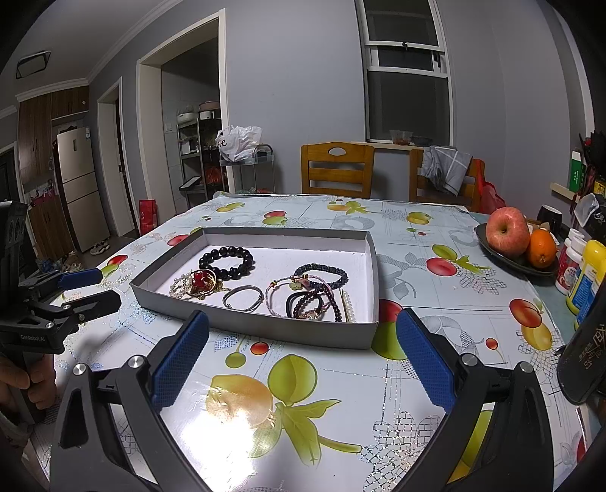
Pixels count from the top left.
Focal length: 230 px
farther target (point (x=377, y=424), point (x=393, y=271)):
Point (x=393, y=271).
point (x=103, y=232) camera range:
253.4 cm.
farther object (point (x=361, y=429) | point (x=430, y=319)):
Point (x=430, y=319).
